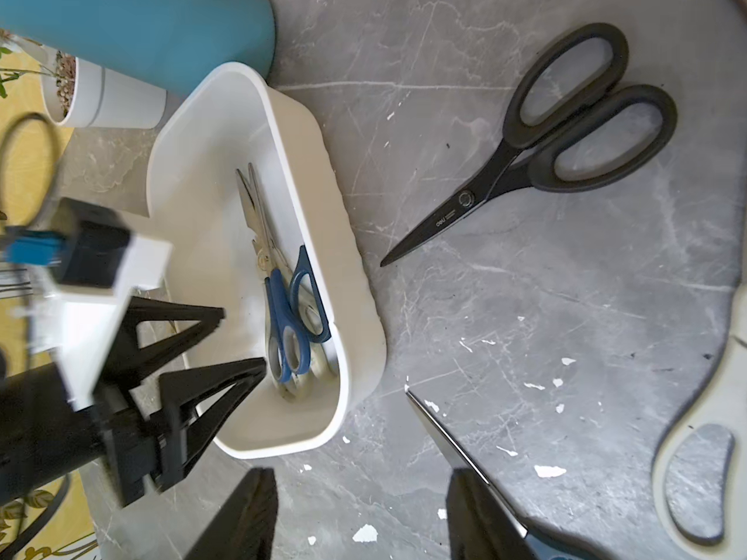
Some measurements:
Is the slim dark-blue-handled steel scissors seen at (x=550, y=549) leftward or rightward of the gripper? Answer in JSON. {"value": "right"}
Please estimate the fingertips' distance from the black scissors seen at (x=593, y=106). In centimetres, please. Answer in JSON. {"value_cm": 20.2}
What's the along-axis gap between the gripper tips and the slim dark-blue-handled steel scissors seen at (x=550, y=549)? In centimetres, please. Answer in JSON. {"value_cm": 6.9}
